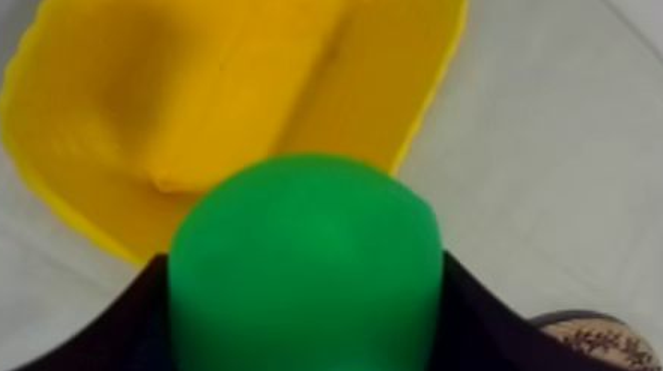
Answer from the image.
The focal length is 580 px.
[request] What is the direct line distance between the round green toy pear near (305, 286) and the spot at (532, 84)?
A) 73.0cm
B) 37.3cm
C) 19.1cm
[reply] B
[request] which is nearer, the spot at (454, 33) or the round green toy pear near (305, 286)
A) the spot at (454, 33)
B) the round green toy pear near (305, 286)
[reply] B
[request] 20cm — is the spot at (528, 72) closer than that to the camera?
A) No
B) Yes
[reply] A
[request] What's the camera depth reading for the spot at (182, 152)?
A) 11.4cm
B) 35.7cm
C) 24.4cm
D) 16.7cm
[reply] B
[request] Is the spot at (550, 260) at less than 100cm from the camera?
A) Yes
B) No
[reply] A
